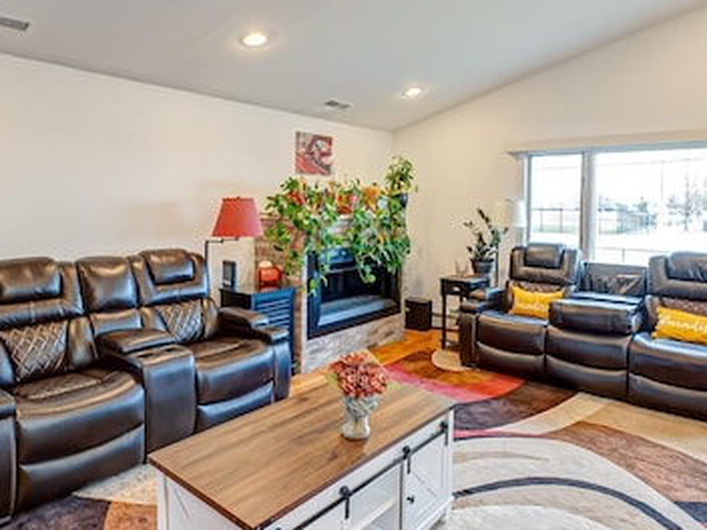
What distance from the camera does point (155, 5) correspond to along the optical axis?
293 centimetres

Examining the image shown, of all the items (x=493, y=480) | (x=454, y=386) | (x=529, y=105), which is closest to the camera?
(x=493, y=480)

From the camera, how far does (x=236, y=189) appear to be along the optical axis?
15.2 ft

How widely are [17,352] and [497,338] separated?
3.46 m

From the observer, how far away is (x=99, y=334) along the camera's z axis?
10.7 ft

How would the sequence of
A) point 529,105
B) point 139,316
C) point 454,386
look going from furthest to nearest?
point 529,105, point 454,386, point 139,316

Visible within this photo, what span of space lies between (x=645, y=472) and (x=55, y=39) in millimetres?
4164

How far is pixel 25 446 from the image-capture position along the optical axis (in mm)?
2424

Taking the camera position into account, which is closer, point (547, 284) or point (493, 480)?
point (493, 480)

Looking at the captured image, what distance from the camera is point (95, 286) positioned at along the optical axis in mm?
3327

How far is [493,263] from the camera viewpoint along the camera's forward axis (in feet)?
18.4

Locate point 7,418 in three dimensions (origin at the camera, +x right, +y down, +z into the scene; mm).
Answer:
(-1527, 665, 2371)

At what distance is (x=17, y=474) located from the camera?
2.42 metres

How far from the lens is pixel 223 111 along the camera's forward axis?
447 cm

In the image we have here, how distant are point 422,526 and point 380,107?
13.3 ft

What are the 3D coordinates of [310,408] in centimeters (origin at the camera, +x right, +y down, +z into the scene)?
(-20, 64, 248)

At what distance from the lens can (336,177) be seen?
5.68 meters

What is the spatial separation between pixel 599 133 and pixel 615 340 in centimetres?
208

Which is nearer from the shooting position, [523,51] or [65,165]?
[65,165]

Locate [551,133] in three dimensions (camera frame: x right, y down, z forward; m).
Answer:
(1.96, -1.33, 5.31)

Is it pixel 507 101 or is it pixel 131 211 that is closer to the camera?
pixel 131 211

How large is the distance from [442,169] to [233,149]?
2547 millimetres

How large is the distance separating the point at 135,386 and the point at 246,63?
240 centimetres
